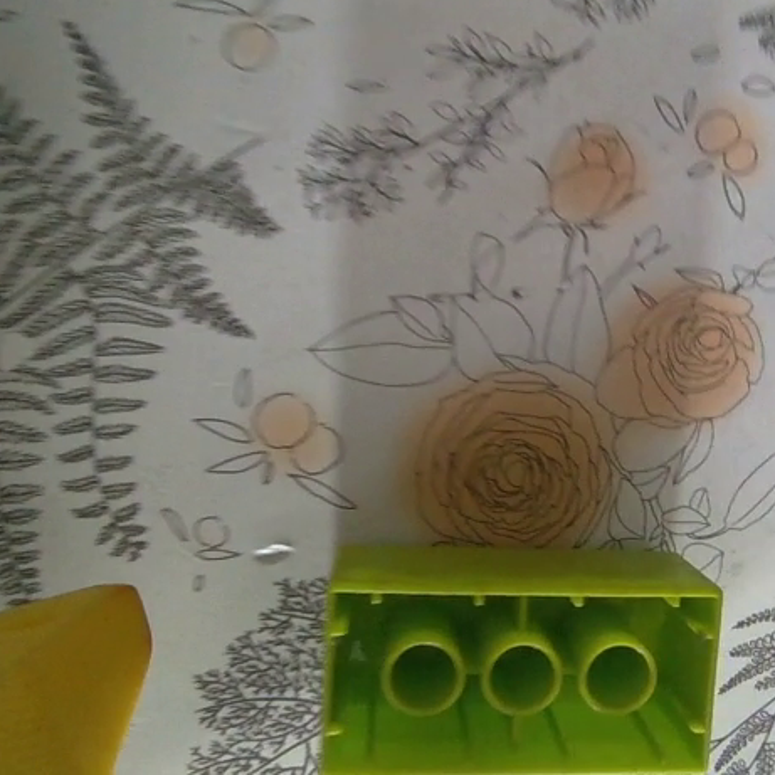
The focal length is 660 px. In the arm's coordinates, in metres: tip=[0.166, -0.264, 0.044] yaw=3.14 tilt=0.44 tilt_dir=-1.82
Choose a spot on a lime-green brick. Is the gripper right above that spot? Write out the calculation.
Lime-green brick: pixel (476, 658)
Spot straight below the gripper: (463, 589)
Error right in the image ≈ 0.002 m
Error up in the image ≈ -0.014 m
Image right, in the arm's axes = (cos(yaw), sin(yaw)) = (cos(3.14), sin(3.14)) = (-1.000, 0.002)
Image up, in the arm's axes = (-sin(yaw), cos(yaw)) = (-0.002, -1.000)
Move = error right × image right + error up × image up = 0.002 × (-1.000, 0.002) + (-0.014) × (-0.002, -1.000) = (-0.002, 0.014) m
Goal = tip + move = (0.166, -0.264) + (-0.002, 0.014) = (0.164, -0.250) m
Length of the move = √((-0.002)² + 0.014²) = 0.014 m
Lined up (within 0.02 m)? 0.014 < 0.02, so yes
